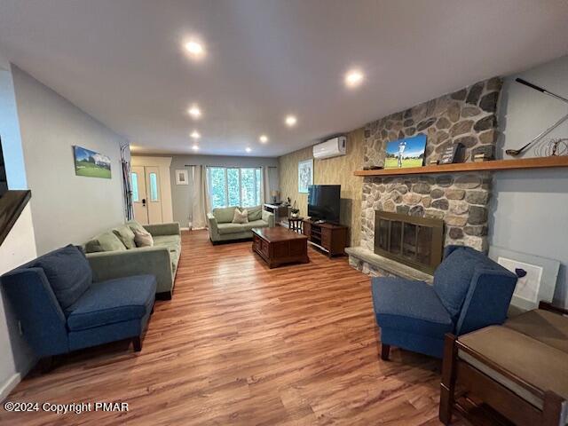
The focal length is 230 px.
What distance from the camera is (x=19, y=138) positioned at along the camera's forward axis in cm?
184

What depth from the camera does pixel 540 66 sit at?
1.92 meters

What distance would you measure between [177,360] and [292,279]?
185cm

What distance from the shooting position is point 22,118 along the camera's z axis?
188 cm

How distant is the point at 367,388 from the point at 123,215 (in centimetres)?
480

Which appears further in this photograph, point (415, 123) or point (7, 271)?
point (415, 123)

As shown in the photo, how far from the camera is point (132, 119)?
339 centimetres

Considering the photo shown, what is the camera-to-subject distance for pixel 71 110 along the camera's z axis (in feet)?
8.79

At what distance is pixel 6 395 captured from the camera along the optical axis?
1.51 meters

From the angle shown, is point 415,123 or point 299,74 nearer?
point 299,74

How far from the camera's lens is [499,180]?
2236 millimetres

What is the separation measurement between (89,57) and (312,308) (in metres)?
3.01

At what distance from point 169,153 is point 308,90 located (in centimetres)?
565

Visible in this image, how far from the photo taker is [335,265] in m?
3.93

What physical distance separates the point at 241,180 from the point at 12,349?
644cm

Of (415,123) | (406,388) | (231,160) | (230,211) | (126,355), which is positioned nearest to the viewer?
(406,388)

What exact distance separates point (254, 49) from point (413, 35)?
1.06 metres

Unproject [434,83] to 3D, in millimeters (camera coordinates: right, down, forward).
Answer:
(1479, -1269, 2264)

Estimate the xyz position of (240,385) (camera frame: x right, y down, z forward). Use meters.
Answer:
(-0.30, 1.21, 1.61)

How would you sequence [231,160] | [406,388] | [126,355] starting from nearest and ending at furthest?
[406,388] → [126,355] → [231,160]

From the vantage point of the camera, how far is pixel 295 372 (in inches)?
67.9

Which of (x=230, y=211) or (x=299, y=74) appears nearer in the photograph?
(x=299, y=74)

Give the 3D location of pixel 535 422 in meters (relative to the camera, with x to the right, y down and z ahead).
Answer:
(1.10, 0.91, 1.01)
